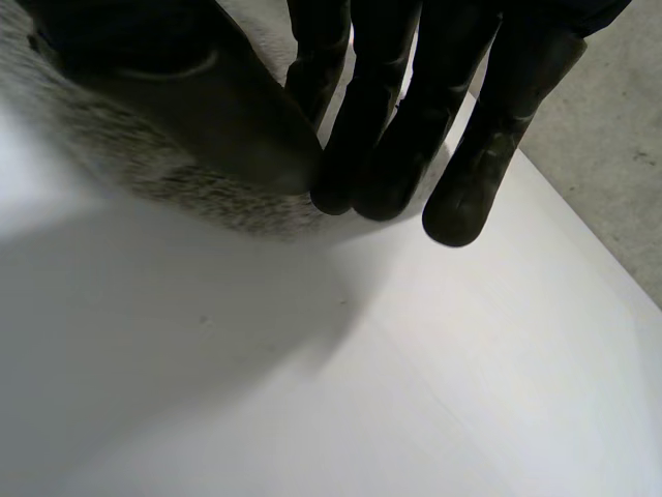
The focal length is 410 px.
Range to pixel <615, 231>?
Depth: 0.591 m.
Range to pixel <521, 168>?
Depth: 0.554 m.
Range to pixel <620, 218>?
Depth: 0.584 m.
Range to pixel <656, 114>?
Depth: 0.525 m.
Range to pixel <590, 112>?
Depth: 0.561 m.
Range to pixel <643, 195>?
Depth: 0.560 m.
